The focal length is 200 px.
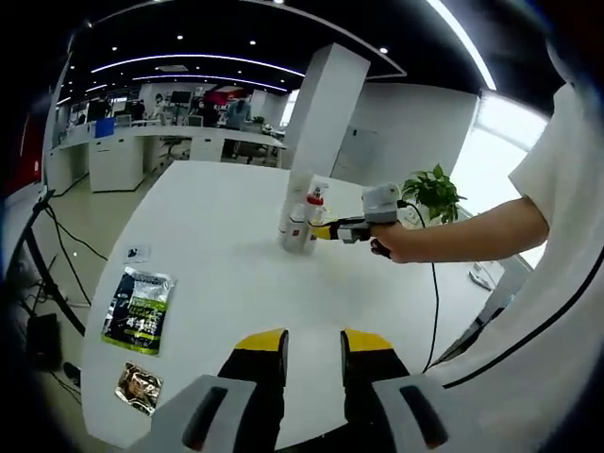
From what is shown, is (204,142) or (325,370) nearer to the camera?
(325,370)

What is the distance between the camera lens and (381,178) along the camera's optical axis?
9.512 feet

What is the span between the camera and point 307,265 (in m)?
0.451

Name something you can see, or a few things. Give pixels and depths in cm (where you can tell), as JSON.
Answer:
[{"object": "small label", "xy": [136, 253]}, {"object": "white round table", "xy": [217, 218], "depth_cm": 49.8}, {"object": "potted plant", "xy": [435, 193], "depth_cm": 90.8}, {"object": "white pillar", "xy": [321, 109], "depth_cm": 233.0}, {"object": "small brown packet", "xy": [139, 387]}]

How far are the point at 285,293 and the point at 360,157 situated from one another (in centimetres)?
338.5

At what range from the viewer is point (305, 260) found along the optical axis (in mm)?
462

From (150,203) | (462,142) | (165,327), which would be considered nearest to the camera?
(165,327)

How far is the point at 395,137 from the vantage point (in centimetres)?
259.8

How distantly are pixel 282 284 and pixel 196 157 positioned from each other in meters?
2.177

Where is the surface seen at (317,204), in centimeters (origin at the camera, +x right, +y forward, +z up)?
(1.5, 45.3, 8.0)

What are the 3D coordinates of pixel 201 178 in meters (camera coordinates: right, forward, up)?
(-0.444, 0.696, 0.246)

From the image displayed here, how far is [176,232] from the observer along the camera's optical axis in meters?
0.393

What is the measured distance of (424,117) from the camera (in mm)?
2137

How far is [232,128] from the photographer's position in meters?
3.389

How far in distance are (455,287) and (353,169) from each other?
3168mm

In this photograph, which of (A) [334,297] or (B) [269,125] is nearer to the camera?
(A) [334,297]

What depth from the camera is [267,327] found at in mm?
286

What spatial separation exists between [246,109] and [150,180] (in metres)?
2.423
